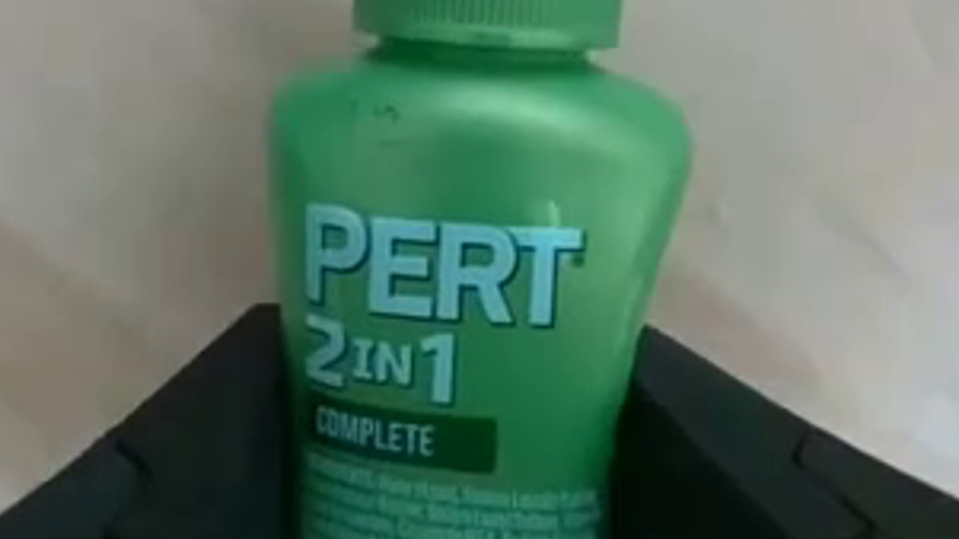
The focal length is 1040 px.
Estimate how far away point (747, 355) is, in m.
0.122
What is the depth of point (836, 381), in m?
0.122
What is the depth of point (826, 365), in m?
0.122
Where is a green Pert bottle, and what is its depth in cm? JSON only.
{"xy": [482, 161], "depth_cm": 8.0}
